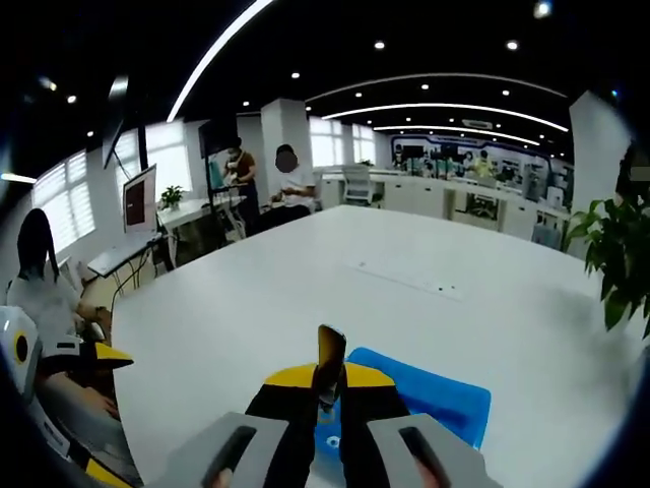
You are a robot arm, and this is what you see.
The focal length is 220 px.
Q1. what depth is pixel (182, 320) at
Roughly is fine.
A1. 14 inches.

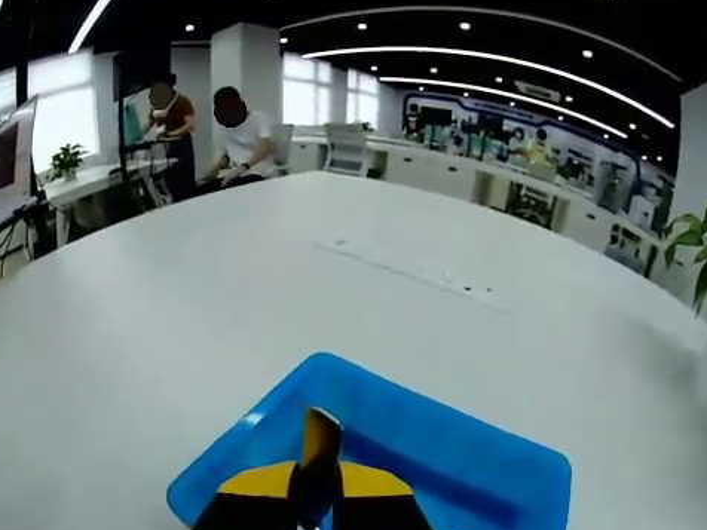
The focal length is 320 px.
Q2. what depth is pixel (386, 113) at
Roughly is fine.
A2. 250 inches.

